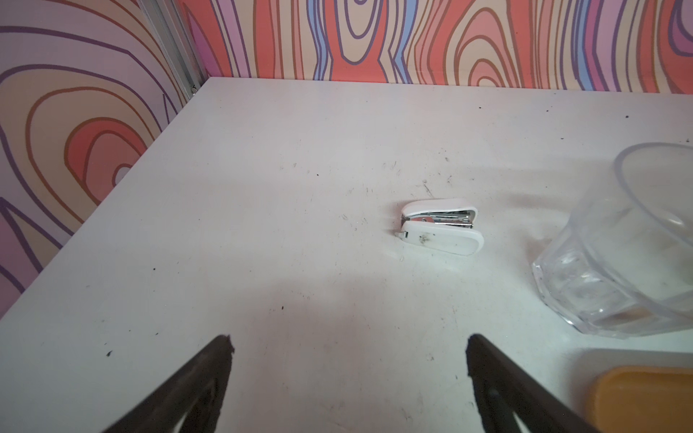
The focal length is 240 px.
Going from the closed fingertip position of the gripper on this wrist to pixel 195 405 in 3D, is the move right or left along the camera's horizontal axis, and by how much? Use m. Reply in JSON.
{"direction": "left", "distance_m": 0.049}

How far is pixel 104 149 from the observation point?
28.4 centimetres

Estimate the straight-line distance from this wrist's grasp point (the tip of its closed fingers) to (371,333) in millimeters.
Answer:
71

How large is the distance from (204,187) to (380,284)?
190mm

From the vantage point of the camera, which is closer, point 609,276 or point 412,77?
point 609,276

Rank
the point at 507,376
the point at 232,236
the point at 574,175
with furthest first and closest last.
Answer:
the point at 574,175 → the point at 232,236 → the point at 507,376

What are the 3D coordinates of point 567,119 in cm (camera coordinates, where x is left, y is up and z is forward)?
(-28.1, 11.2, 31.0)

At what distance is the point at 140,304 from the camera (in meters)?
0.170

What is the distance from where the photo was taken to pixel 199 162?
26.1 cm

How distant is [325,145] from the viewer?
0.278 meters

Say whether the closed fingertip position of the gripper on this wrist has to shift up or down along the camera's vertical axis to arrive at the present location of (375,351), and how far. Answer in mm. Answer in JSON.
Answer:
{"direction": "down", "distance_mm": 31}

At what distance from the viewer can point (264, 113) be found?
0.318 meters

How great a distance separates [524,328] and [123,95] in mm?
473

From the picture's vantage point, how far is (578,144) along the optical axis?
0.278 m

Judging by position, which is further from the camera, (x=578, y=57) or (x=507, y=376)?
(x=578, y=57)

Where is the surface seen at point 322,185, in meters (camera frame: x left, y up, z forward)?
(0.025, 0.025, 0.239)

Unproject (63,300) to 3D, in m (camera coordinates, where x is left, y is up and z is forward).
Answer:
(0.203, -0.059, 0.173)

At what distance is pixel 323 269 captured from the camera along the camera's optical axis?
0.186 metres

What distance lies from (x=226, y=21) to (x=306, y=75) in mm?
130

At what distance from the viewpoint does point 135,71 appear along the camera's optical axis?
315 mm

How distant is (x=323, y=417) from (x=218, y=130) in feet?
0.965

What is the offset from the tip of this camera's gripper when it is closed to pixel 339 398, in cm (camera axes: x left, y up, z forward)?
(0.4, -4.9, 4.4)

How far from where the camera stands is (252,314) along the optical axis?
0.166 metres

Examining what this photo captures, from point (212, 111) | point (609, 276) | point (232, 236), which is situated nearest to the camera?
point (609, 276)

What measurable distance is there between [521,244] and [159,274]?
286 millimetres

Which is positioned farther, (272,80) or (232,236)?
(272,80)

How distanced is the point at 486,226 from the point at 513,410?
16.4 cm
